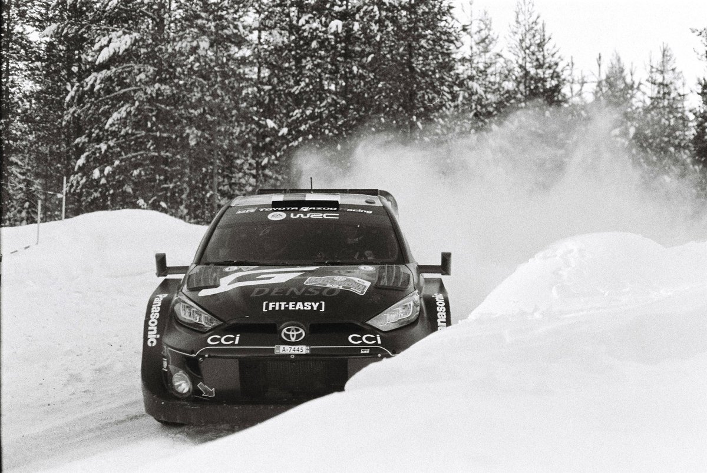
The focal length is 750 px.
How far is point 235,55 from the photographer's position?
35.0 meters

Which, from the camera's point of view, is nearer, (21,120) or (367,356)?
(367,356)

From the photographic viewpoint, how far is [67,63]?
37.0 m

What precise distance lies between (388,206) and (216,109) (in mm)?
27303

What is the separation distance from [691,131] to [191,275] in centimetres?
4966

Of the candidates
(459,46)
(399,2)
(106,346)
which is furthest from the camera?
(459,46)

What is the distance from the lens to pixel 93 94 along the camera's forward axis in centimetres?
3191

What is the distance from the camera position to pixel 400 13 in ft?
106

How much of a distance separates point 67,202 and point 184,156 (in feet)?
54.5

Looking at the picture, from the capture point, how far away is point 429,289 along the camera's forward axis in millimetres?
5184

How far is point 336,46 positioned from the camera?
31.3 m

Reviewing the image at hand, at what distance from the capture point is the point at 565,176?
134 ft

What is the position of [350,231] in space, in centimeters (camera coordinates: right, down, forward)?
(-2, -4, 577)

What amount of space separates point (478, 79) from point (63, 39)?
25.4 metres

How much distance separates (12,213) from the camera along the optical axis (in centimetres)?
4941

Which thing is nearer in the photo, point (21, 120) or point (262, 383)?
point (262, 383)

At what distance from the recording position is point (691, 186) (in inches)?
1905

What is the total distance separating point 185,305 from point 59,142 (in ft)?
128

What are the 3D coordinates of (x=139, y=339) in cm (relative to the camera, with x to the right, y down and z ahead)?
(-238, 115, 837)

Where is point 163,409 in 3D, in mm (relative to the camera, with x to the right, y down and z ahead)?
(-1109, 1013, 4402)

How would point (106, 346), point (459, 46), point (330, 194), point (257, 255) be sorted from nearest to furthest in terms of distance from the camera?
point (257, 255) → point (330, 194) → point (106, 346) → point (459, 46)

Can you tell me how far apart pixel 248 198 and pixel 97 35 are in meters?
27.7
